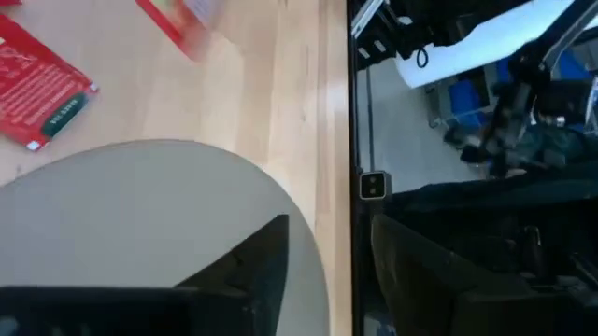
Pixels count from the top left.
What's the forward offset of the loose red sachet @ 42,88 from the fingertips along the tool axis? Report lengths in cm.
The loose red sachet @ 42,88 is 10.6 centimeters ahead.
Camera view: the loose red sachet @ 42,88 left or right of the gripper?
Looks like left.
